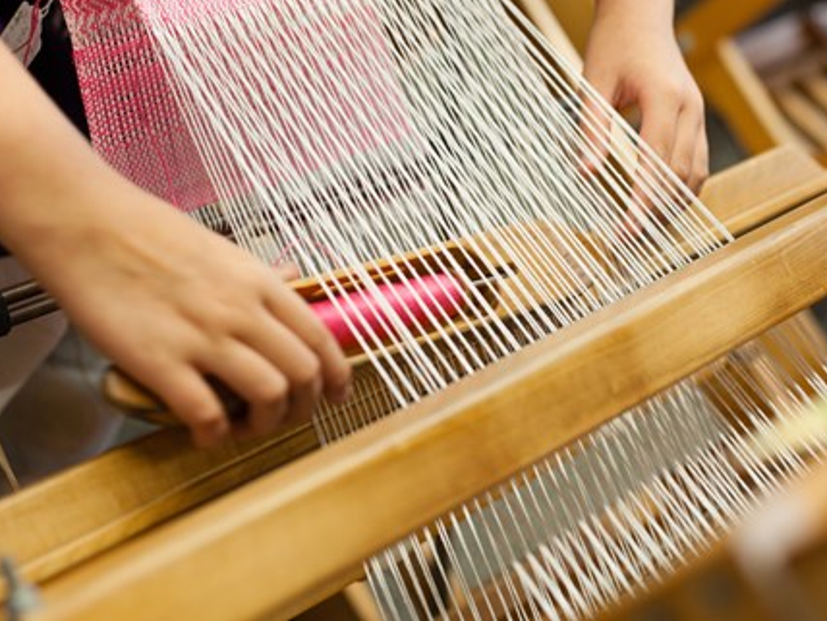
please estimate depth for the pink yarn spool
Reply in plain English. The pink yarn spool lies at roughly 113 centimeters from the camera.
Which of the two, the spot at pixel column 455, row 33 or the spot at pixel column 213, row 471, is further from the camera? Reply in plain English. Between the spot at pixel column 213, row 471 and the spot at pixel column 455, row 33, the one that lies farther from the camera is the spot at pixel column 455, row 33.
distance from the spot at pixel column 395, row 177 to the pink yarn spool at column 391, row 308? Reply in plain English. Measured point to point, the spot at pixel column 395, row 177 and the pink yarn spool at column 391, row 308 are 16 centimeters apart.
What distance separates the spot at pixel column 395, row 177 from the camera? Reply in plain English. The range from the camera to the spot at pixel column 395, row 177 is 128 centimeters.
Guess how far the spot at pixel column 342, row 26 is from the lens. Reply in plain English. The spot at pixel column 342, row 26 is at a depth of 135 centimeters.
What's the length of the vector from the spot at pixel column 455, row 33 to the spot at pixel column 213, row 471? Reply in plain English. Going straight from the spot at pixel column 455, row 33 to the spot at pixel column 213, row 471 covers 39 centimeters.
